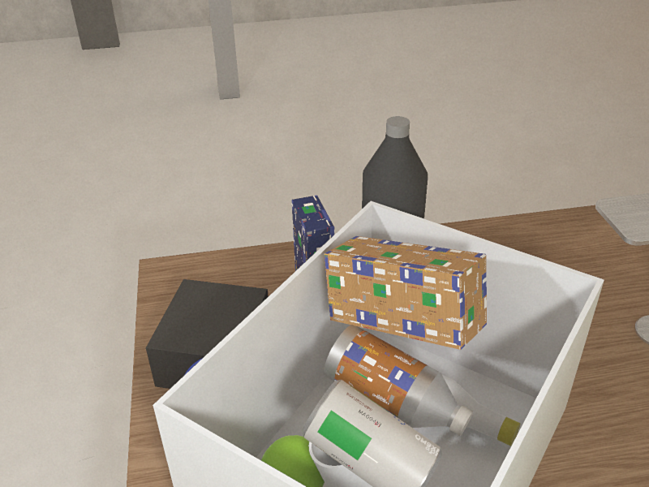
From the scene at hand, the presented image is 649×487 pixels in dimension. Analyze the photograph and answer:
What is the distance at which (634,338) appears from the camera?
3.277 feet

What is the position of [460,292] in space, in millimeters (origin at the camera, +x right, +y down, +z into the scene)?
(138, 50, 700)

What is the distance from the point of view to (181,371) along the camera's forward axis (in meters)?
0.909

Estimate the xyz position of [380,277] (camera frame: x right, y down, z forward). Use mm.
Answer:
(62, 37, 752)

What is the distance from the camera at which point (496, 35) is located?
11.999 ft

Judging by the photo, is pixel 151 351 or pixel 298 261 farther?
pixel 298 261

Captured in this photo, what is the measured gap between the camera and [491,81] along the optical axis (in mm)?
3192

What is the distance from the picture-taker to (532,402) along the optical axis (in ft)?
2.967

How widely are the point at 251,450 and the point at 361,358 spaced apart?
0.190 metres

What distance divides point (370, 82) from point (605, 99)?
3.426 ft

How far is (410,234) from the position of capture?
2.898 ft

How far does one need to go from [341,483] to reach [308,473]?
4.6 centimetres

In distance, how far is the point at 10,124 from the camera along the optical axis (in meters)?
2.917

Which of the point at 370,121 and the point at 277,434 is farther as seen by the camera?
the point at 370,121

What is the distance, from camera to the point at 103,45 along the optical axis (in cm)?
358.0

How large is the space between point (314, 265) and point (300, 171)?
179.4cm

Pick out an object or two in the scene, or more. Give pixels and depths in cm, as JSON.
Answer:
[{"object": "can", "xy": [370, 440], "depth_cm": 63.0}]

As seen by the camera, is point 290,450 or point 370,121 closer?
point 290,450
